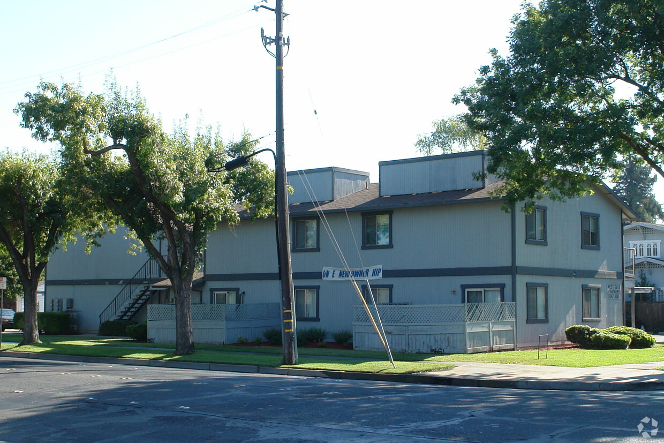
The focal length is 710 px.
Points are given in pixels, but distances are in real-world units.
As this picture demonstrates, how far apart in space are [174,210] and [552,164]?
11469 mm

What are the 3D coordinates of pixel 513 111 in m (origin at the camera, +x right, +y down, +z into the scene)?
(5.29, -3.22, 20.83)

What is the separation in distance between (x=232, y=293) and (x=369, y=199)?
818 cm

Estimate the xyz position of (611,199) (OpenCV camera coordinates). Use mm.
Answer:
(12305, -966, 31375)

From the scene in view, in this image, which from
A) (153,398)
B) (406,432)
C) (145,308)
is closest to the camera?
(406,432)

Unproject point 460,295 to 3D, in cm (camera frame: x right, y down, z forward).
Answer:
(477, 275, 2655)

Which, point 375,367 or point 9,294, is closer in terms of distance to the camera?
point 375,367

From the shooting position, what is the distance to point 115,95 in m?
22.6

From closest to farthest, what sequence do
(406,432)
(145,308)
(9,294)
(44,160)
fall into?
(406,432) → (44,160) → (145,308) → (9,294)

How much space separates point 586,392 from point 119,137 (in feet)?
50.5

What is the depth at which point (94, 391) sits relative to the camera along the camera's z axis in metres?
14.1

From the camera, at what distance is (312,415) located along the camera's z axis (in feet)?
36.3

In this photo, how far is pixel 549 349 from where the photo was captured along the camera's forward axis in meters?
25.7

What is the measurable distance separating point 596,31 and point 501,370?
979cm

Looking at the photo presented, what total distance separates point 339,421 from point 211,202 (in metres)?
13.5

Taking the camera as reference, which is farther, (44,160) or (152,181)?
(44,160)

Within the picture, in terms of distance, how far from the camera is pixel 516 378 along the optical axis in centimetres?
1667

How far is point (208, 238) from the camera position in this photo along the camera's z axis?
33.7 m

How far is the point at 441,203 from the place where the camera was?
87.3 feet

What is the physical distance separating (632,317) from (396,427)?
2708cm

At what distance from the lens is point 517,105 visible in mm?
20594

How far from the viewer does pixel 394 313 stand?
24500mm
